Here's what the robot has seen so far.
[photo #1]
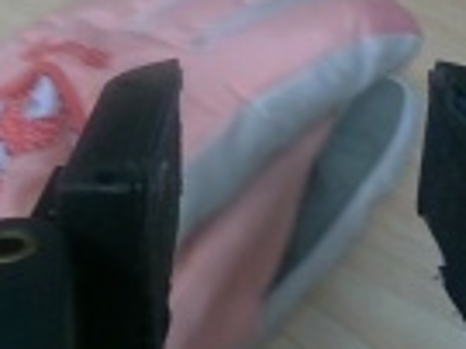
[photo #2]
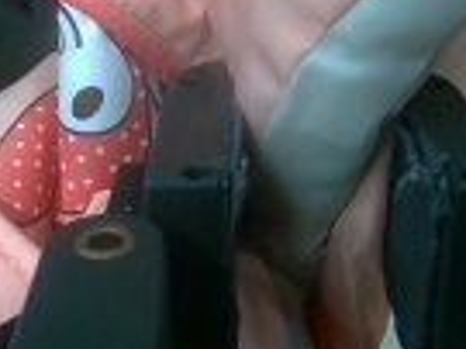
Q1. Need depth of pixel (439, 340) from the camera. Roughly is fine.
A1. Approx. 84 mm

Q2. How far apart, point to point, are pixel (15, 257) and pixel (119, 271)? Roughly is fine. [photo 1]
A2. Approx. 11 mm

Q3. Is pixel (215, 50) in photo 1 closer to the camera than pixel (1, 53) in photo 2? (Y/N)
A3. N

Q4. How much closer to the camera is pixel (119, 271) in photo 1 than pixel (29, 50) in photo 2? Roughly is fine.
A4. 30 mm

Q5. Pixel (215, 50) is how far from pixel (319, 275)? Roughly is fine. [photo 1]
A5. Approx. 91 mm

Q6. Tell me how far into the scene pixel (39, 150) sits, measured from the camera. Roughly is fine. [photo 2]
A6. Approx. 94 mm

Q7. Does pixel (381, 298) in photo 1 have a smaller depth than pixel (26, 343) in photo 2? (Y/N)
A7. N

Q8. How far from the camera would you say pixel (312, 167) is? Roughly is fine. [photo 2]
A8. Approx. 93 mm

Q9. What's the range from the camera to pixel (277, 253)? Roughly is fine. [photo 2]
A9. Approx. 101 mm

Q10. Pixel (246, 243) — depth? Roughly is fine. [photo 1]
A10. Approx. 179 mm

